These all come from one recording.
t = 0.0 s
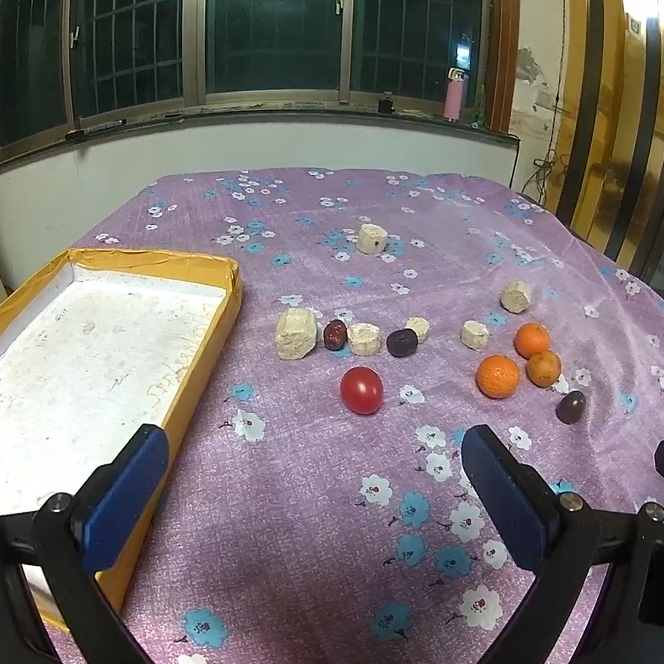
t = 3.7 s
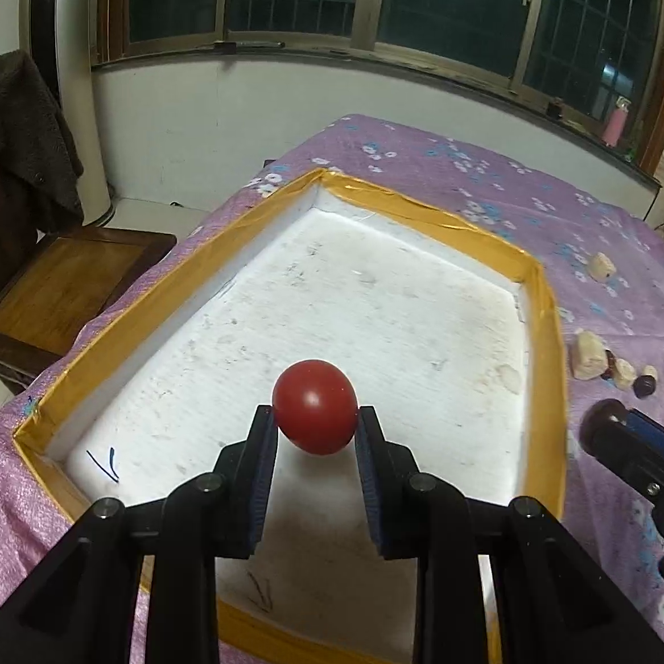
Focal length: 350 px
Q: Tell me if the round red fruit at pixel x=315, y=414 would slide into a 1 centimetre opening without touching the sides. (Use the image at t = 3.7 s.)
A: No
